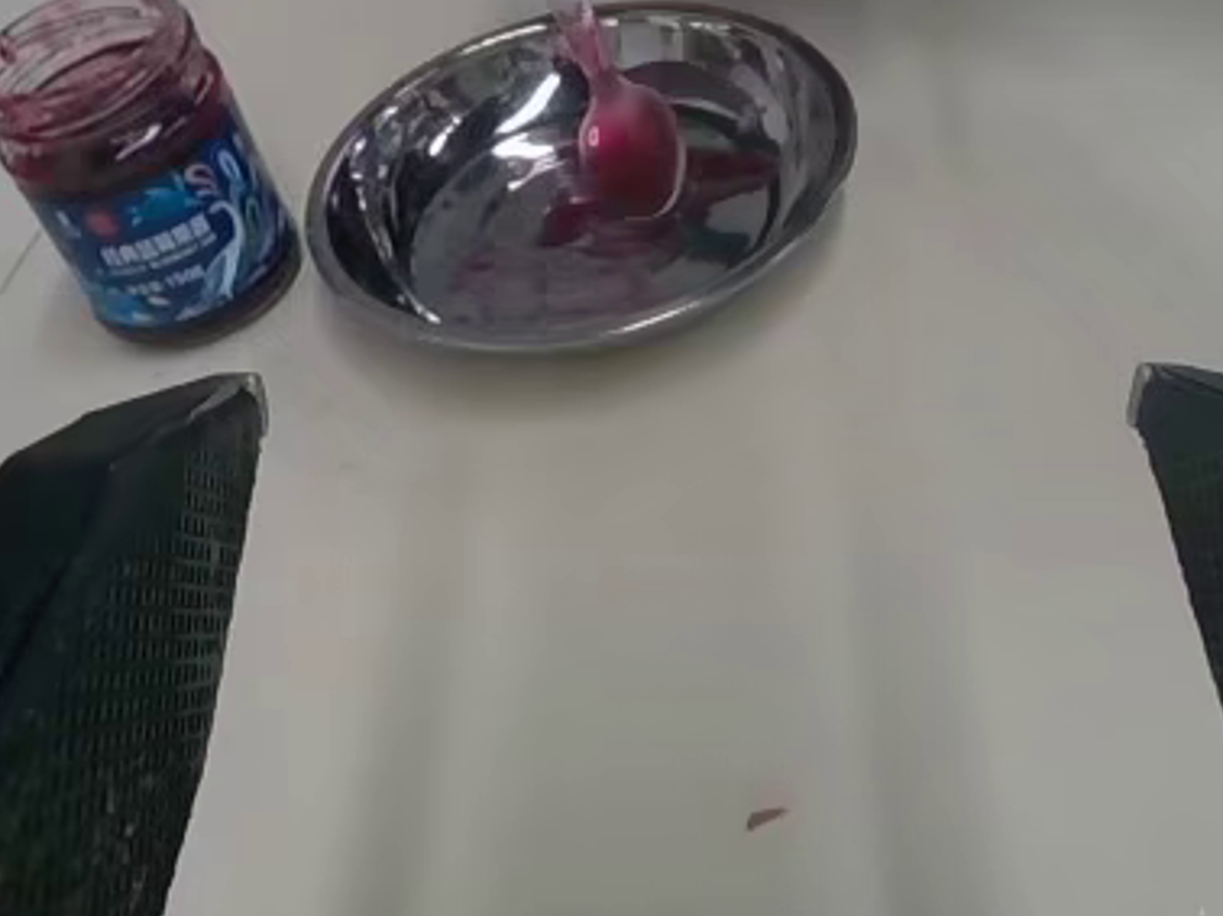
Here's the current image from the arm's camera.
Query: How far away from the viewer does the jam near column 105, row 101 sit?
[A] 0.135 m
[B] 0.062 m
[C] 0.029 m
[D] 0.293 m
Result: [D]
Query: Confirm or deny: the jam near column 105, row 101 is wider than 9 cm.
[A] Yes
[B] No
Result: [B]
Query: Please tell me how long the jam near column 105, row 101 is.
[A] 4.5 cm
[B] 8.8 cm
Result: [B]
